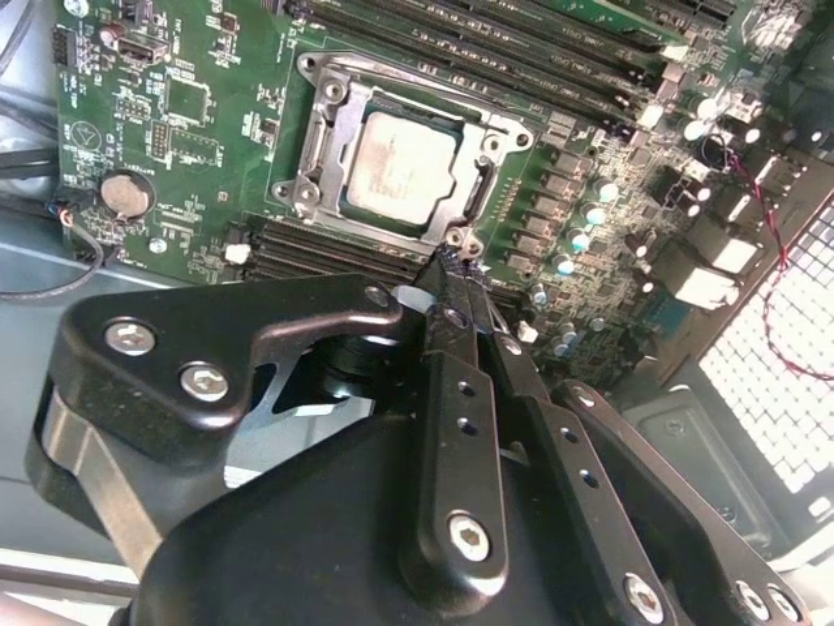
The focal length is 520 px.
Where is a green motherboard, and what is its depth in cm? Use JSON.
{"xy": [549, 124], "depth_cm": 22.0}
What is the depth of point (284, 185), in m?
0.23
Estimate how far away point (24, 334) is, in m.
0.21
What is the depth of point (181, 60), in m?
0.20
